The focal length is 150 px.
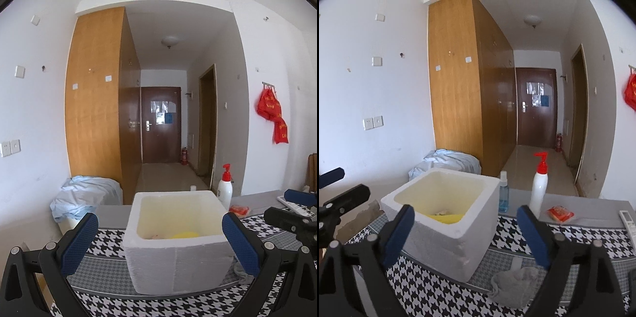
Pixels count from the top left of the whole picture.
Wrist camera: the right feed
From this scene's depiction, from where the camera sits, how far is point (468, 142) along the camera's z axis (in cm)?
147.8

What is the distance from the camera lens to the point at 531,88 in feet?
10.197

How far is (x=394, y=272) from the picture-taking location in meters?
0.211

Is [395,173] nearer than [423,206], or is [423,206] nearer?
[423,206]

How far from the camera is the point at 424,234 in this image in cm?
18.2

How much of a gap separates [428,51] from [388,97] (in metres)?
0.755

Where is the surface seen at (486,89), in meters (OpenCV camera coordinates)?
(0.099, -0.692, 1.392)

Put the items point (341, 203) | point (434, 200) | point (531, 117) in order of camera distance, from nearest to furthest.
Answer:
1. point (341, 203)
2. point (434, 200)
3. point (531, 117)

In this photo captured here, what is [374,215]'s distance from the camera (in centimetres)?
95.1

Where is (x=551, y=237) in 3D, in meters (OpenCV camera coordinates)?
(0.043, 0.044, 0.070)

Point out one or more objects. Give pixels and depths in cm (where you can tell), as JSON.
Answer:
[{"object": "houndstooth tablecloth", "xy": [582, 234], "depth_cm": 29.0}, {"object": "white pump bottle", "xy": [538, 190], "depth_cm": 33.1}, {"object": "small blue spray bottle", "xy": [503, 197], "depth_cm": 41.0}, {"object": "wardrobe", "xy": [460, 97], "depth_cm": 134.4}, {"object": "crumpled grey cloth", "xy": [514, 285], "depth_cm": 18.1}, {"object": "white remote", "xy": [631, 227]}]

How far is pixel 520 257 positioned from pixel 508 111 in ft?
8.364

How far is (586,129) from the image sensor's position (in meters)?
1.517

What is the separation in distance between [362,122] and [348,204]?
1.048 m

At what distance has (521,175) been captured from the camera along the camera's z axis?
2.176 meters

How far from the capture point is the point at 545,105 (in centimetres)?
312.3

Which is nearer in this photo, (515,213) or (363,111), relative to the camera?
(515,213)

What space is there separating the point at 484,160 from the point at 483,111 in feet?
1.590
